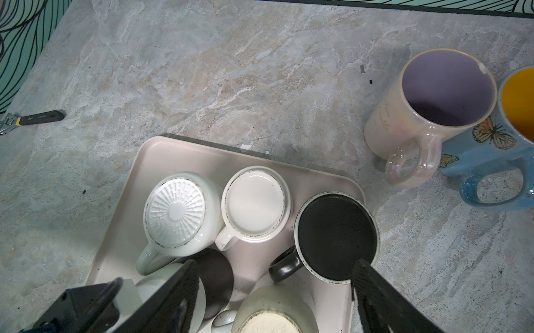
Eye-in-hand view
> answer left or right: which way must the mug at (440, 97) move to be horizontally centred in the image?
Left
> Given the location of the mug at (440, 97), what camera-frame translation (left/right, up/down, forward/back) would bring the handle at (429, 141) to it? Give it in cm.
Right: 5.6 centimeters, then up: 5.8 centimeters, then forward: 5.1 centimeters
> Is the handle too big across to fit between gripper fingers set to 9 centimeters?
No
